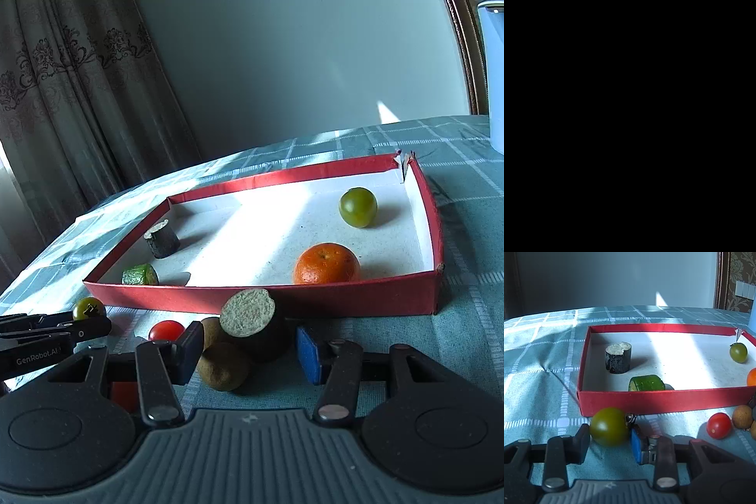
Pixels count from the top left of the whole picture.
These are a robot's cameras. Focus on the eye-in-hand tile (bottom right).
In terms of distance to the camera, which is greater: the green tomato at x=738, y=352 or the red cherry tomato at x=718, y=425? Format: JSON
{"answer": "green tomato"}
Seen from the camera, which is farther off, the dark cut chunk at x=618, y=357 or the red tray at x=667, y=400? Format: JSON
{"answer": "dark cut chunk"}
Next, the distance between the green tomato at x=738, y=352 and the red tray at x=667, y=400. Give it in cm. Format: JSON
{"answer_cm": 19.4}
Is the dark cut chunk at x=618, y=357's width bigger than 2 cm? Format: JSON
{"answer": true}
